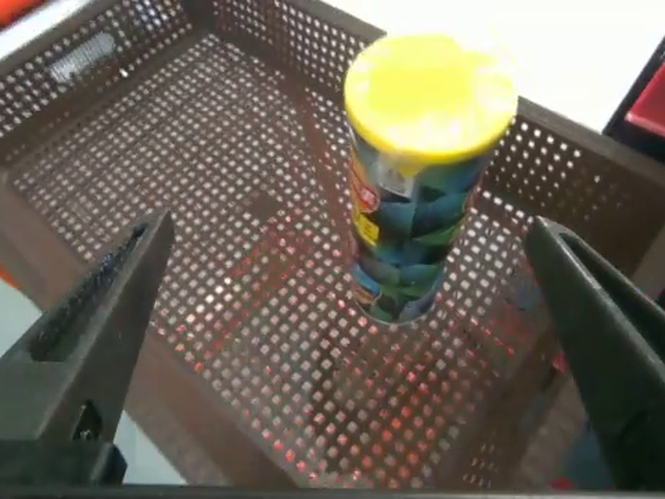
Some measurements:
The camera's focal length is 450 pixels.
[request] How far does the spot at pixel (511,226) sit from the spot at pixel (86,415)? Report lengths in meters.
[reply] 0.376
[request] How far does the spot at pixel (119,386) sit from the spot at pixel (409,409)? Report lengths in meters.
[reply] 0.284
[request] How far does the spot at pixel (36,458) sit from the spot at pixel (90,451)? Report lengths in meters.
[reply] 0.007
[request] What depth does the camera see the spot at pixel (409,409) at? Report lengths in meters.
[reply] 0.340
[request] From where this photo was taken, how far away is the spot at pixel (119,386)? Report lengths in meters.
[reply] 0.091
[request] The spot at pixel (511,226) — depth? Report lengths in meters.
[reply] 0.394
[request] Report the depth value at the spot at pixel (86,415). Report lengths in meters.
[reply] 0.077
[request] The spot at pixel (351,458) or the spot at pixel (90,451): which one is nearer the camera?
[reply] spot at pixel (90,451)
